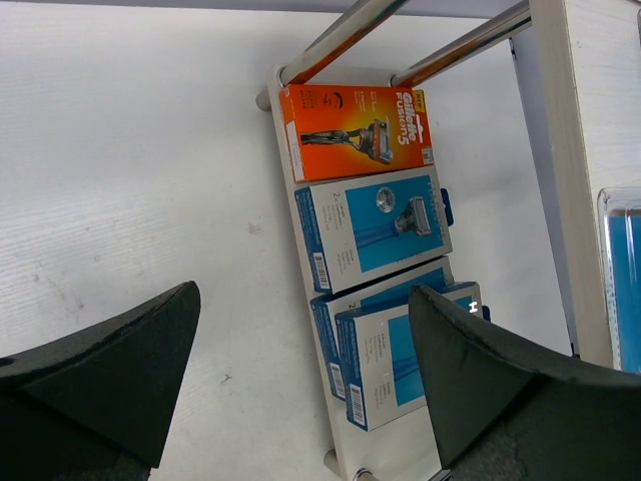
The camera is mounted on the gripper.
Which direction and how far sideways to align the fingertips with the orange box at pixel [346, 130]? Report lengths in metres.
right 0.031 metres
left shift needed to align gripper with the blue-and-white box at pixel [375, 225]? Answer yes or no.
no
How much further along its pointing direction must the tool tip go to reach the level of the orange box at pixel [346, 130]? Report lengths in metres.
roughly 0.289 metres
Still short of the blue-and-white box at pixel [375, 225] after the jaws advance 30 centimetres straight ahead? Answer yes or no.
no
